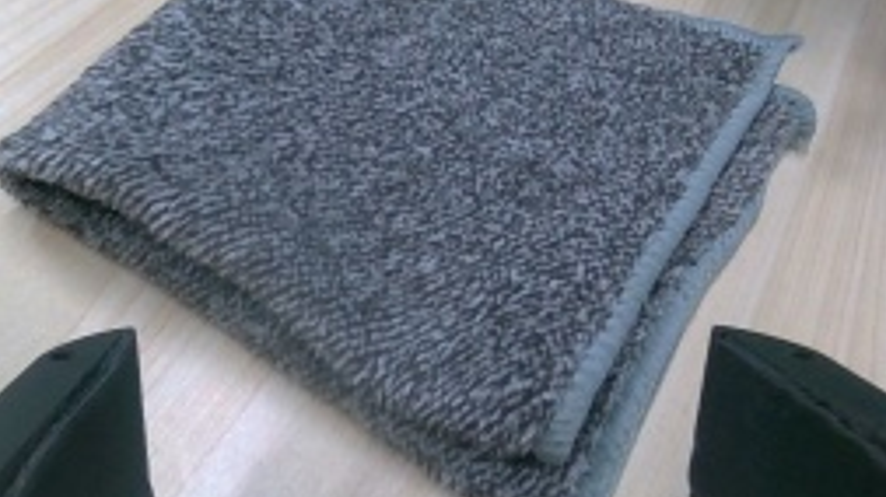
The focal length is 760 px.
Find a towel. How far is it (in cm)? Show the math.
Pixel: (407, 169)
Edges: (156, 14), (695, 304)
Size in the image = √((695 - 156)² + (304 - 14)²) = 612 px
Physical size ≈ 13.8 cm
Depth = focal length × physical size / size in the image = 760 × 13.8 / 612 = 17.1 cm
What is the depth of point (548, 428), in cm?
13.8
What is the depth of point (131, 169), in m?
0.15
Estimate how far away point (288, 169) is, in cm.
16.0
